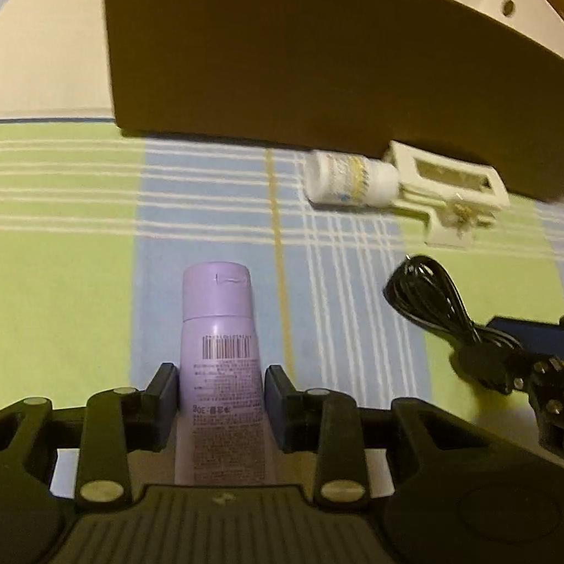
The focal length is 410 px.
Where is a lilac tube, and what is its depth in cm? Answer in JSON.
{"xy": [220, 365], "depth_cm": 14.4}
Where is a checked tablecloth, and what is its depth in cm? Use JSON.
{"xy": [3, 277], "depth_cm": 17.9}
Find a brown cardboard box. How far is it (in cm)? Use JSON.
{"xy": [316, 52], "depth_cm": 16.2}
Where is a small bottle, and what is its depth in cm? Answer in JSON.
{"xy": [350, 181], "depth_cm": 19.9}
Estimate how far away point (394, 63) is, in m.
0.162
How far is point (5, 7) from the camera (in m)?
0.255
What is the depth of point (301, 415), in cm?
10.4
